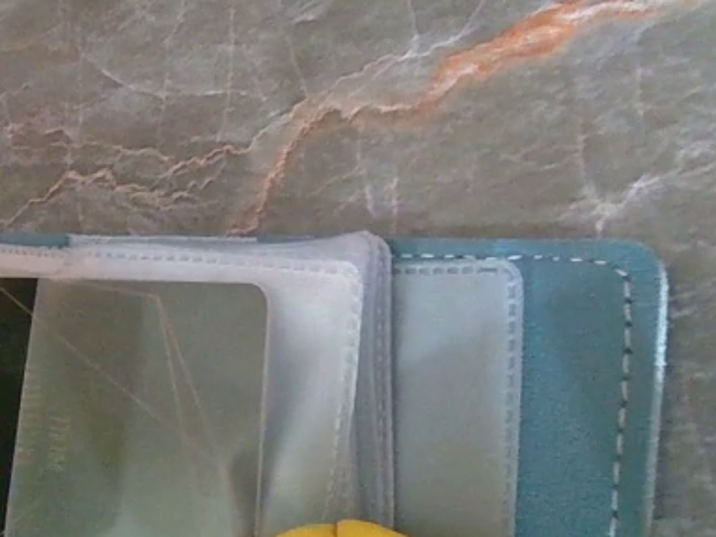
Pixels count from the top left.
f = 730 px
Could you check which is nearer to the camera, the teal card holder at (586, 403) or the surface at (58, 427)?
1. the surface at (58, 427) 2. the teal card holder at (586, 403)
2. the teal card holder at (586, 403)
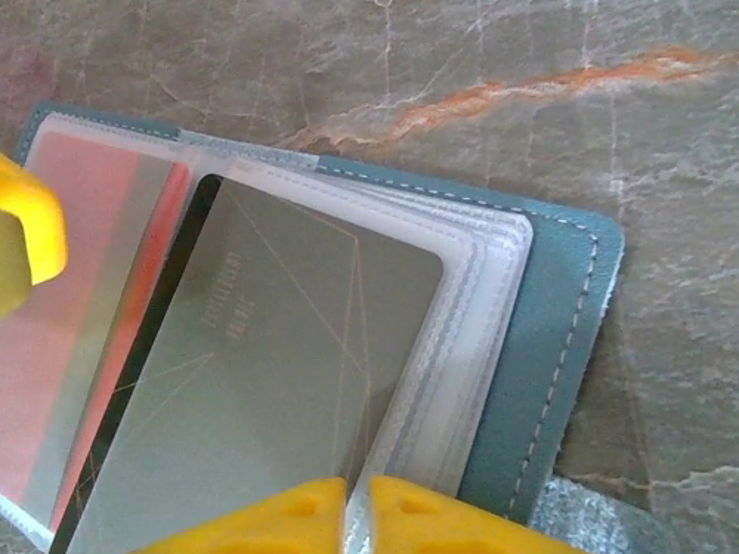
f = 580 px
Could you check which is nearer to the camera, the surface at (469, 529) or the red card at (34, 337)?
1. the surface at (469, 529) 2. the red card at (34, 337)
1. the surface at (469, 529)
